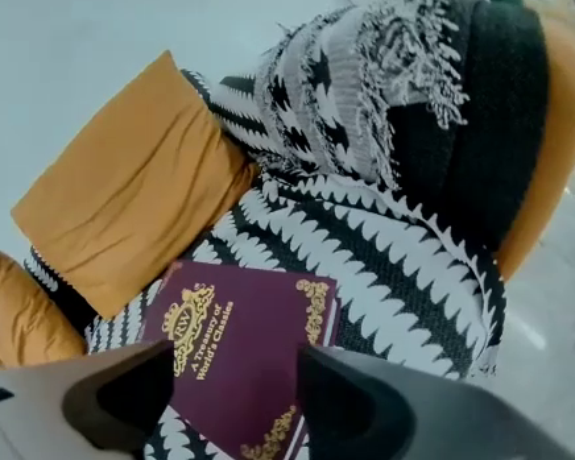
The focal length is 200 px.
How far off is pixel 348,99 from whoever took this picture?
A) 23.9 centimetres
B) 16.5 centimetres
B
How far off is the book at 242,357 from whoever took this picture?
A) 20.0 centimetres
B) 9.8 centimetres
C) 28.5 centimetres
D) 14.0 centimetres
D
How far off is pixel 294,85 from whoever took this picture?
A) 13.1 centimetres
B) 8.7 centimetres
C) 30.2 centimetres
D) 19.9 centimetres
D
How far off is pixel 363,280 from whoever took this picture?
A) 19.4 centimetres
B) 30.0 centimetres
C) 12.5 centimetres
A
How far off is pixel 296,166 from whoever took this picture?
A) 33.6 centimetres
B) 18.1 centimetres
A
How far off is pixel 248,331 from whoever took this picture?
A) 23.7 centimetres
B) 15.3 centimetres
B
